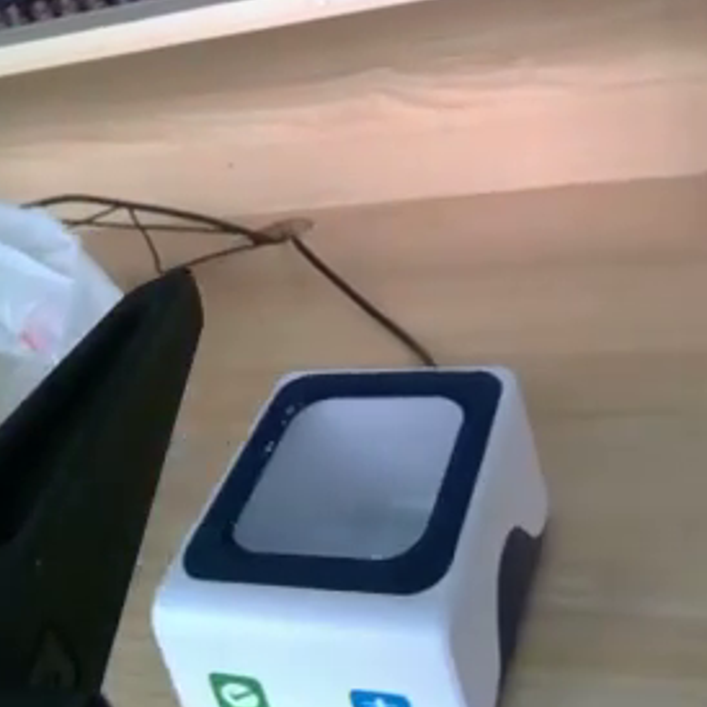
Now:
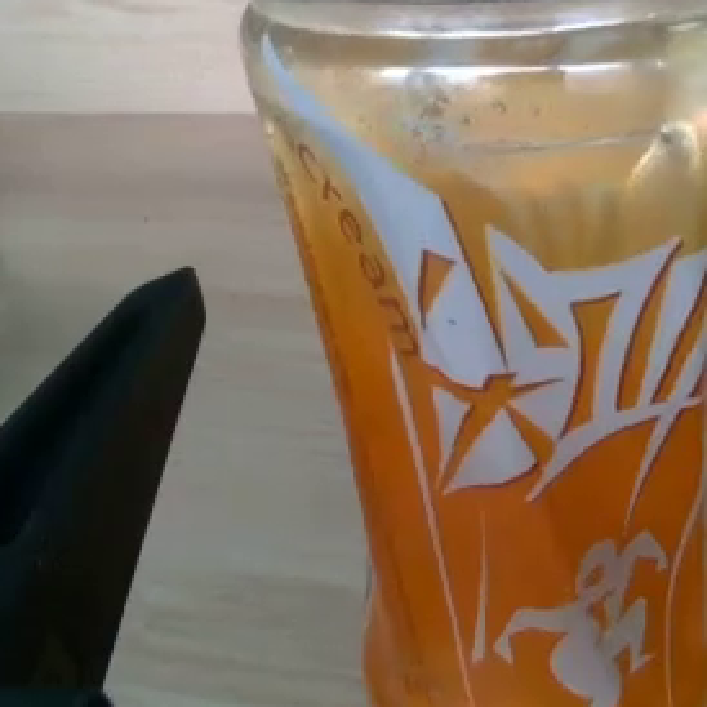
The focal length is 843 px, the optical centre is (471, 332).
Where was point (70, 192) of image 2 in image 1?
[443, 275]
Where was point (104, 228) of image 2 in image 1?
[504, 305]
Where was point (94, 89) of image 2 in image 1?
[402, 179]
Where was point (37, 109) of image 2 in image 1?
[345, 203]
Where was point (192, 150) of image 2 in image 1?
[528, 226]
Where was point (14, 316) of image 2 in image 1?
hidden
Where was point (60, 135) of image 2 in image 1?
[388, 224]
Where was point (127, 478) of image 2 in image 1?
on the gripper
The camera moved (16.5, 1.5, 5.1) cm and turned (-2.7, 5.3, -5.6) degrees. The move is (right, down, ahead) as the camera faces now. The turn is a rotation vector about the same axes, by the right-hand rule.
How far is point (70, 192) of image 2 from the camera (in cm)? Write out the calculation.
Match in image 1: (443, 275)
Lens distortion: small
With the camera's turn undone = (443, 275) rotated by (2.7, -5.3, 5.6) degrees = (372, 228)
Parallax in x = 372 - 70 = 302 px
Pixels from centre = 372 - 471 = -99 px
Depth = (focal length · move right - pixels from centre · move ahead) / parallax = (843 · 16.5 - (-99) · 5.1) / 302 = (13909.5 - (-504.9)) / 302 = 14414.4 / 302 = 47.7 cm
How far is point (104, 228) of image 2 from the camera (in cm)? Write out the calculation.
Match in image 1: (504, 305)
Lens distortion: small
With the camera's turn undone = (504, 305) rotated by (2.7, -5.3, 5.6) degrees = (430, 265)
Parallax in x = 430 - 104 = 326 px
Pixels from centre = 430 - 471 = -41 px
Depth = (focal length · move right - pixels from centre · move ahead) / parallax = (843 · 16.5 - (-41) · 5.1) / 326 = (13909.5 - (-209.1)) / 326 = 14118.6 / 326 = 43.3 cm
